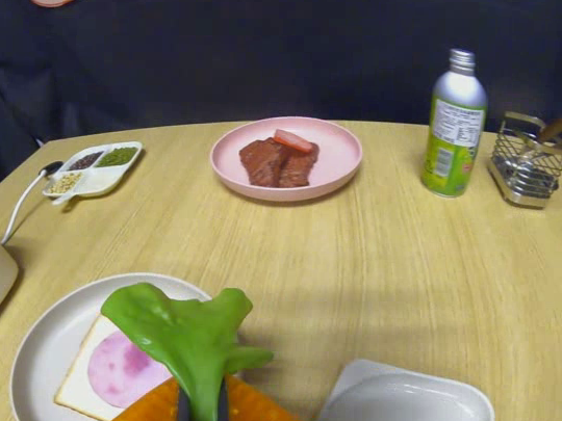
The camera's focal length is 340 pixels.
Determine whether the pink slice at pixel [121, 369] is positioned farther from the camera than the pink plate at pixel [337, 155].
no
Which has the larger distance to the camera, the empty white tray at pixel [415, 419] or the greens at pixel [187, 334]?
empty white tray
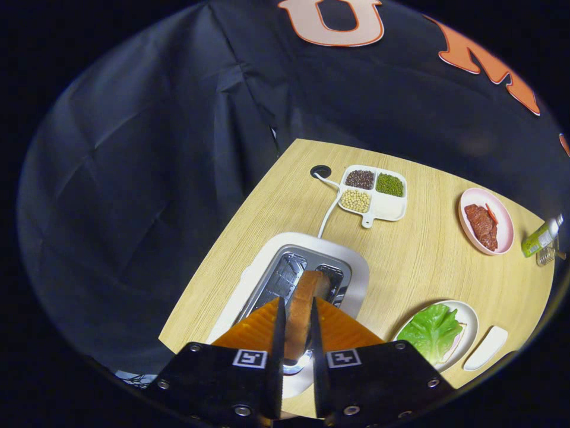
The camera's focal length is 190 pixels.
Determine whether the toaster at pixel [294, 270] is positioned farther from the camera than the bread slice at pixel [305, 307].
yes
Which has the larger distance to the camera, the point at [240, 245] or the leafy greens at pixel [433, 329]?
point at [240, 245]
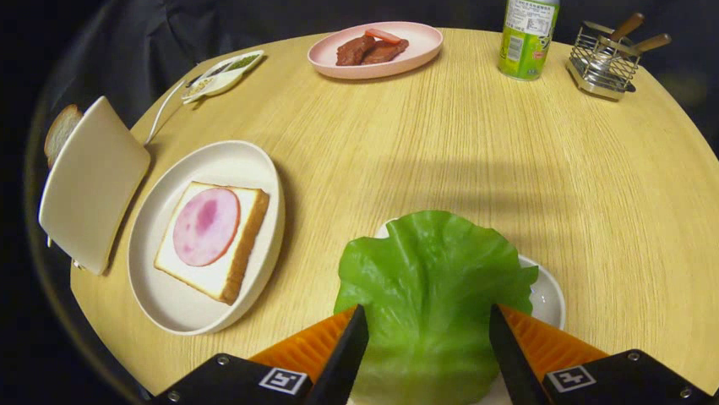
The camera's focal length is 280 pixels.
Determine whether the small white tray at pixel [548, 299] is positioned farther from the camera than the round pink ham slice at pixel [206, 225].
no
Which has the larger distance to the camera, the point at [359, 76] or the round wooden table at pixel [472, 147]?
point at [359, 76]
